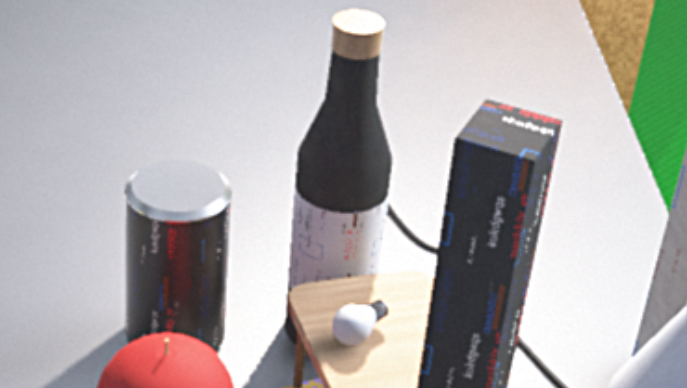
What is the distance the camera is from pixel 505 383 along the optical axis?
70.2cm

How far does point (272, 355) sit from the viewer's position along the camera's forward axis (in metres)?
0.862

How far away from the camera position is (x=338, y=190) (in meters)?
0.794

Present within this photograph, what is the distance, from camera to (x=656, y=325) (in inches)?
33.85

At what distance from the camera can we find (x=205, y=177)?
811 mm

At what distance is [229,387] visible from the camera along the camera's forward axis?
74.8 cm

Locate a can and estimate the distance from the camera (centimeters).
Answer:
(177, 251), 78.8 centimeters

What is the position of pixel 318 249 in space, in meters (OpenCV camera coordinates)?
(-0.016, 0.035, 0.822)

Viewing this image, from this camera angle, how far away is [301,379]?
0.832 m

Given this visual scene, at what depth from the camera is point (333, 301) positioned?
80.2cm
